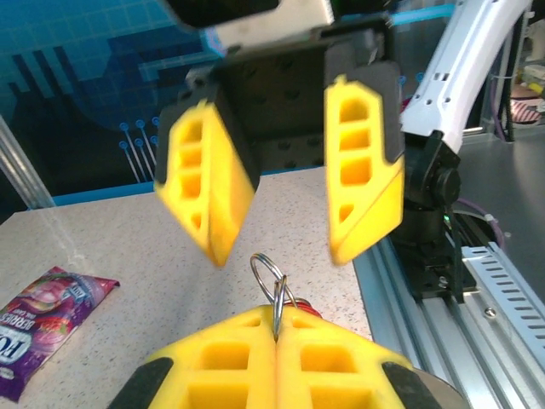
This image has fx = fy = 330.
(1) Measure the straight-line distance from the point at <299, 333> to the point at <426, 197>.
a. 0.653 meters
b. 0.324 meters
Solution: b
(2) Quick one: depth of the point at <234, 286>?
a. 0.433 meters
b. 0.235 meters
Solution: a
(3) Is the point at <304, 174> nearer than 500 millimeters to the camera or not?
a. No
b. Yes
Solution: a
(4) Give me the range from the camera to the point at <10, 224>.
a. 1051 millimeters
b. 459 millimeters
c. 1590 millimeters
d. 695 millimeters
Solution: d
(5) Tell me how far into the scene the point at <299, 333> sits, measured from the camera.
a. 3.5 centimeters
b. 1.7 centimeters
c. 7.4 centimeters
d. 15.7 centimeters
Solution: c
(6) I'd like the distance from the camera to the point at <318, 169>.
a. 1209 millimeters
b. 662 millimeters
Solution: b
